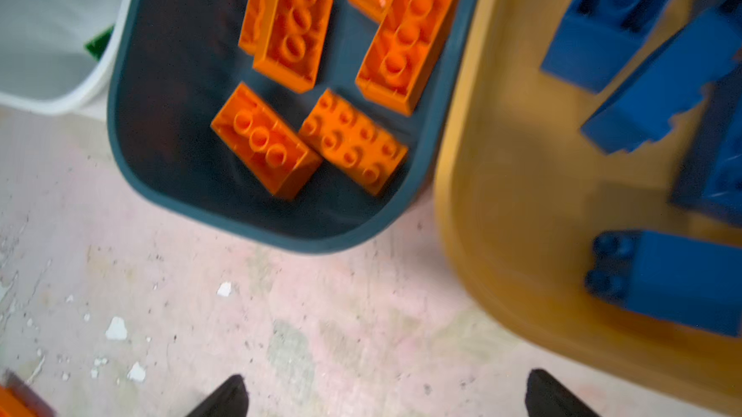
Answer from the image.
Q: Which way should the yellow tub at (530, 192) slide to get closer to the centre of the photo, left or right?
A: left
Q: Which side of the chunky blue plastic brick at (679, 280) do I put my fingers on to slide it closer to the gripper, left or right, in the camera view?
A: right
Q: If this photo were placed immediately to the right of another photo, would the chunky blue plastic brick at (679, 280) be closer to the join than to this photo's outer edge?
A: no
